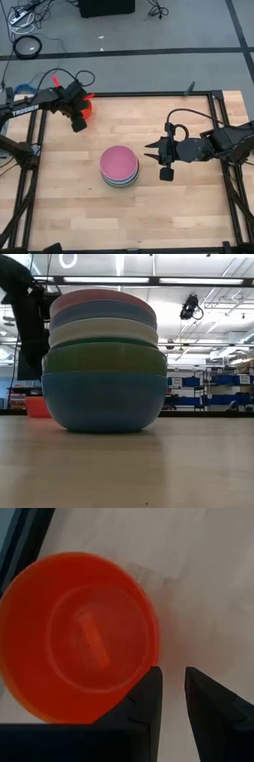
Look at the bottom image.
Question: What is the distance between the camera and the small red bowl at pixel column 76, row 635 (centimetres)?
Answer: 20.8 centimetres

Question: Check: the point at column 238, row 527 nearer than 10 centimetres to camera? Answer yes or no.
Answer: no

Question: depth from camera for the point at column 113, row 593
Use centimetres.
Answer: 19.1 centimetres

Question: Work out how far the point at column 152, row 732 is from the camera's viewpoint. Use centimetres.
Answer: 6.0 centimetres

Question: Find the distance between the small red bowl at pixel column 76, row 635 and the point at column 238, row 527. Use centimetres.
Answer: 16.3 centimetres

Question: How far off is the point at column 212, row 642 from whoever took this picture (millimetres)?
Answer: 183 millimetres

